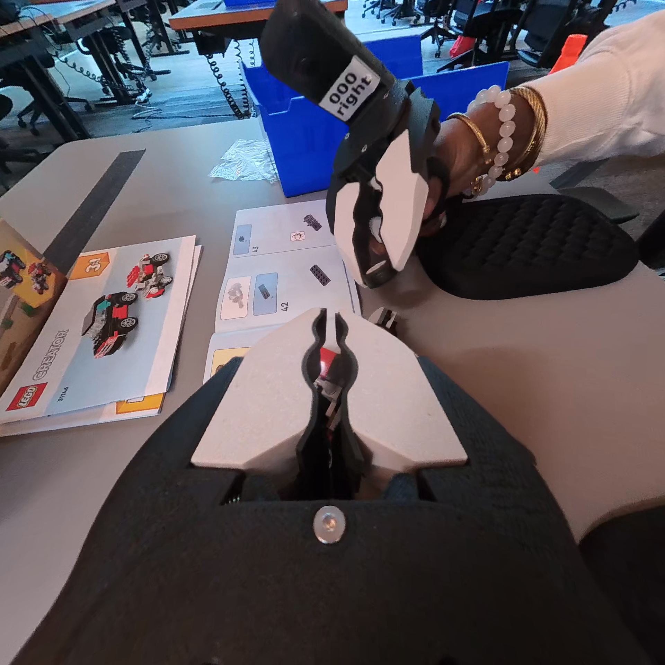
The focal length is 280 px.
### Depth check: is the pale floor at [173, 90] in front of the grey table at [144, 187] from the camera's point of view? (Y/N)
N

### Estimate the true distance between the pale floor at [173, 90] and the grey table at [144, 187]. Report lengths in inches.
Roughly 165.8 inches

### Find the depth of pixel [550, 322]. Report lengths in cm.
Roughly 22.3 centimetres

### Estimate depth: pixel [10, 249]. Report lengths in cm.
Roughly 23.7 centimetres

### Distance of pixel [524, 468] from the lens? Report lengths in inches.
Roughly 2.4 inches

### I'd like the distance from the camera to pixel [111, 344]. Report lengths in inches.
Roughly 9.4 inches

